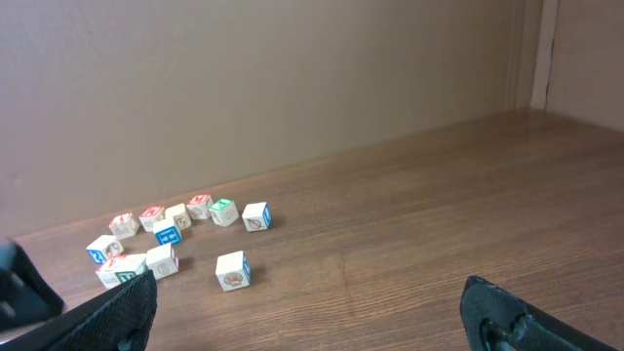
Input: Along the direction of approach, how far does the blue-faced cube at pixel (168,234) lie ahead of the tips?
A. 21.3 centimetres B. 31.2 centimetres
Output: B. 31.2 centimetres
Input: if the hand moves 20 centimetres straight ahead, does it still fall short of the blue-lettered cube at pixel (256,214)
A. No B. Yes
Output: B. Yes
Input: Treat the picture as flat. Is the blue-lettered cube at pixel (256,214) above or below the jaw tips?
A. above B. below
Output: A. above
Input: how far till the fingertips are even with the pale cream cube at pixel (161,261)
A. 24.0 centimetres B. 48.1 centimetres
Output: A. 24.0 centimetres
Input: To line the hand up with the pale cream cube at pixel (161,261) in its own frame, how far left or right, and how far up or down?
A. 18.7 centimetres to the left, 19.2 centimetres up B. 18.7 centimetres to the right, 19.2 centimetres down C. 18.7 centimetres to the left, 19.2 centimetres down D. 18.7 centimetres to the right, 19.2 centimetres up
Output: C. 18.7 centimetres to the left, 19.2 centimetres down
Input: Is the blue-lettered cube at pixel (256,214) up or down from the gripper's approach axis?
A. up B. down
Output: B. down
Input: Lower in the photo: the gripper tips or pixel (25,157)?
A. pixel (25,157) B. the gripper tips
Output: B. the gripper tips
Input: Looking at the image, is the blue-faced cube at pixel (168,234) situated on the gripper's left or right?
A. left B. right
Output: A. left
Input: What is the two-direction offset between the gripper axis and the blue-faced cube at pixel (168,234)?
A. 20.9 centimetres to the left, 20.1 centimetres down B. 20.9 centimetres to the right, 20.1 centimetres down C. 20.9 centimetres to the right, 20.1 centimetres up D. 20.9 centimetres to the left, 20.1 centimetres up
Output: A. 20.9 centimetres to the left, 20.1 centimetres down
